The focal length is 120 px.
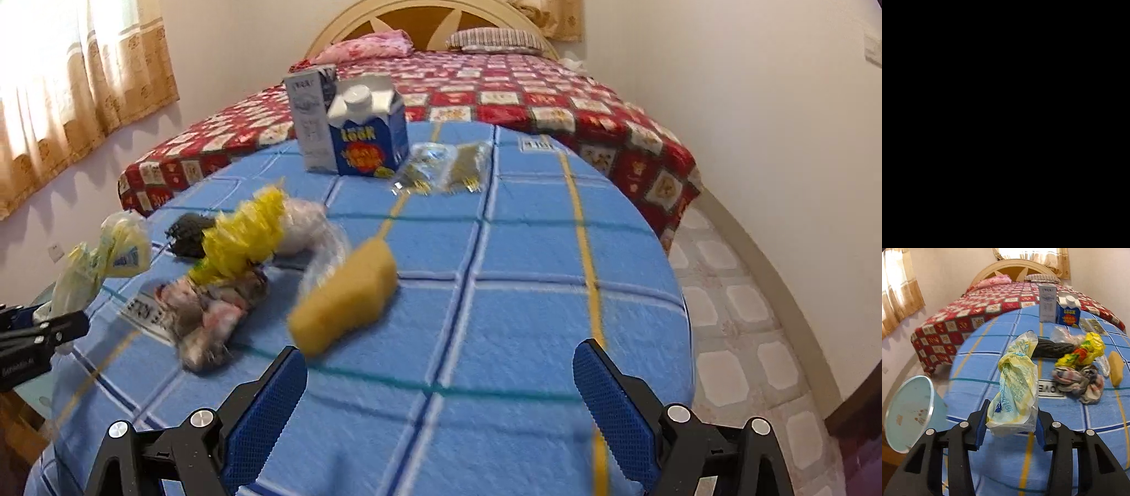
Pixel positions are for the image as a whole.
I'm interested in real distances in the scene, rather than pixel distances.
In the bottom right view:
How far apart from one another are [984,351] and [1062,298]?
282mm

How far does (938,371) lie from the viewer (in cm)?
119.4

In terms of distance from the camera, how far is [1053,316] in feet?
1.073

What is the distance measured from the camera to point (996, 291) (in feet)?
3.524

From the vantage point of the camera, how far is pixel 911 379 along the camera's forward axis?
0.271 m

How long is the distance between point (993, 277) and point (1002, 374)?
2597 mm

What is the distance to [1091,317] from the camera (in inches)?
13.26

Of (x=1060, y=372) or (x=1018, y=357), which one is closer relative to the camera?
(x=1018, y=357)

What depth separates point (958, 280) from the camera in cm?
189.7

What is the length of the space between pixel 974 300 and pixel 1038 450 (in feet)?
3.572

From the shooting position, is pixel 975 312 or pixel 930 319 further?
pixel 930 319

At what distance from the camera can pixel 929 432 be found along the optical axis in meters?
0.060

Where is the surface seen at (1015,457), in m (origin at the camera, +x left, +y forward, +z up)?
(-0.010, 0.110, -0.100)

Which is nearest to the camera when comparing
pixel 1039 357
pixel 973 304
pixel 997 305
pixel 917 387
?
pixel 1039 357

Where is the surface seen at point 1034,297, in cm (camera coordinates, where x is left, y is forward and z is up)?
(-16.8, 60.2, 46.0)

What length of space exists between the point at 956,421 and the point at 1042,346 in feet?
0.651

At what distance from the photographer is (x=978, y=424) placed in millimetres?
79
